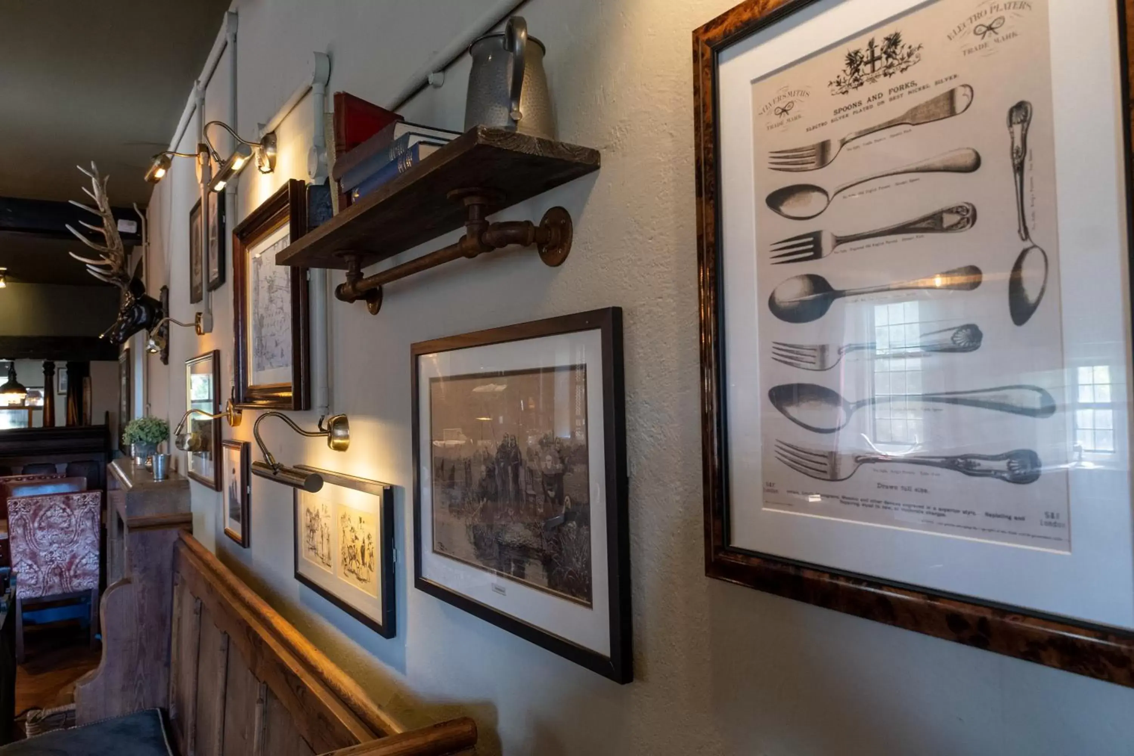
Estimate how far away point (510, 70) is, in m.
0.923
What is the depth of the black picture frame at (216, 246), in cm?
276.6
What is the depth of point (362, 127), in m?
1.287
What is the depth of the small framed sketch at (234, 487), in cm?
242.2
